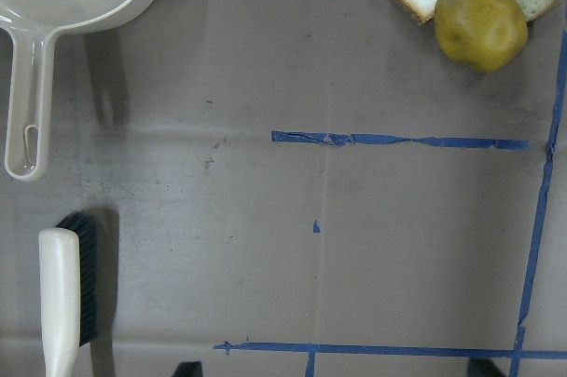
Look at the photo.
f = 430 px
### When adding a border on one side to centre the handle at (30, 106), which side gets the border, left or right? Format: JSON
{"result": "left"}

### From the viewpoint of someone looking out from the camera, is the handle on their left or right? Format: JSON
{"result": "left"}

